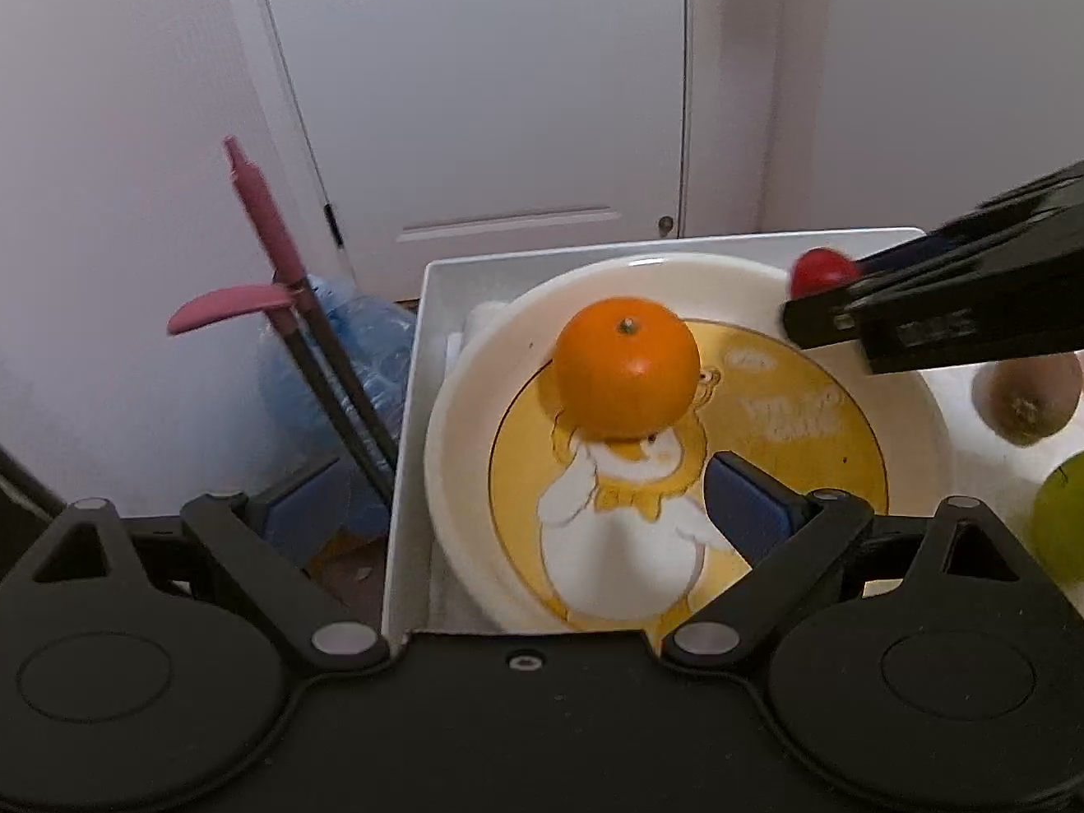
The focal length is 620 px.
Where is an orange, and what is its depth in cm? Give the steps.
Pixel: (627, 366)
Endpoints: (556, 391), (697, 345)
Apparent size = √((697 - 556)² + (391 - 345)²) = 148 px
True size ≈ 5.8 cm
Distance from the camera = focal length × true size / apparent size = 620 × 5.8 / 148 = 24.3 cm
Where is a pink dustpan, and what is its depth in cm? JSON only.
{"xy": [236, 305], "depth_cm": 41.1}
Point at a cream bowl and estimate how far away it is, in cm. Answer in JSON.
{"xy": [453, 411], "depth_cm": 23.0}
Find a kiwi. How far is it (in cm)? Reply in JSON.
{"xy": [1029, 399], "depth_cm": 20.8}
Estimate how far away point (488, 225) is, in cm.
133.9
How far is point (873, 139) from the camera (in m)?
0.783
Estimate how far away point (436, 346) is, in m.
0.264
